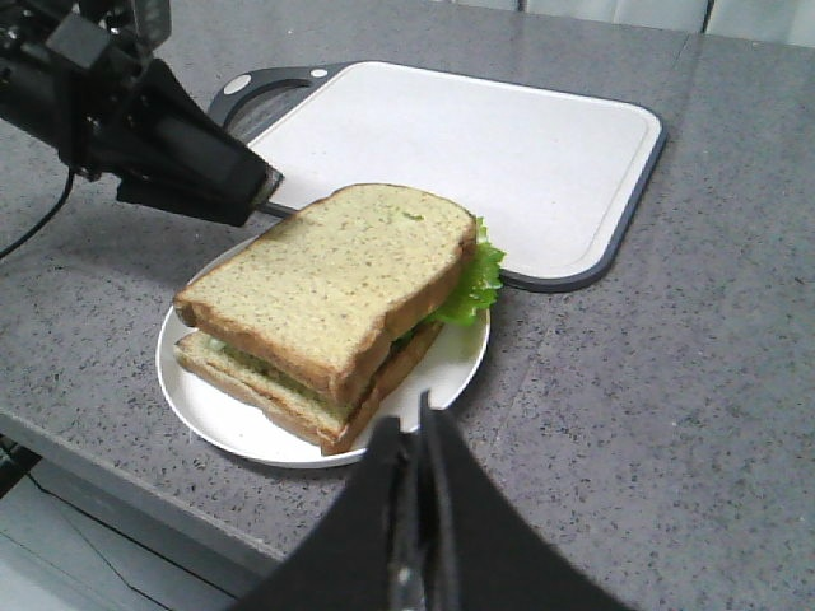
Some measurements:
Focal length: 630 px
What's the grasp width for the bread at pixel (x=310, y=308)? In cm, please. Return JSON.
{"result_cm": 11.0}

